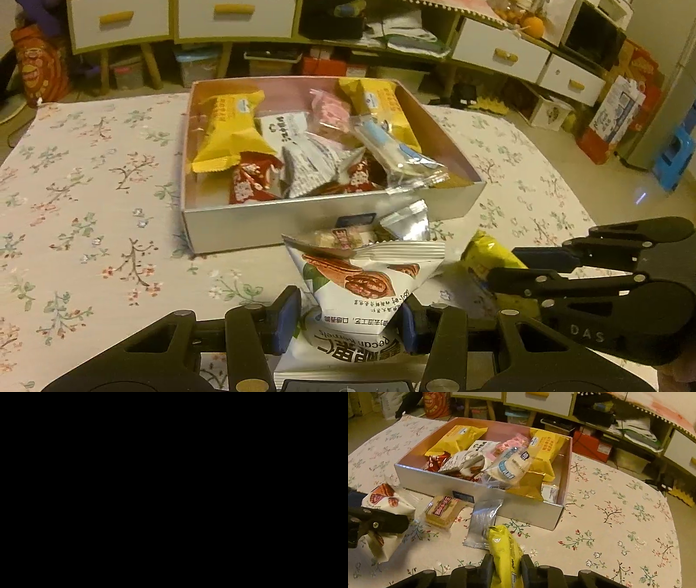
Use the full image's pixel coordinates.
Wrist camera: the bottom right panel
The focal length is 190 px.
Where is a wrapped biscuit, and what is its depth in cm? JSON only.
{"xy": [443, 511], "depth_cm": 22.4}
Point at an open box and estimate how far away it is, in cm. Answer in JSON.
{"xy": [480, 497], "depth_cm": 23.5}
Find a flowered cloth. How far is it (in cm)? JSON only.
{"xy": [622, 520], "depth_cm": 26.2}
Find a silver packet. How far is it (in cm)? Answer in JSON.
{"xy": [482, 520], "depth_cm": 21.5}
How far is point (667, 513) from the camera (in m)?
0.281
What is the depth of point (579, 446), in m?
0.967
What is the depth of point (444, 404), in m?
1.201
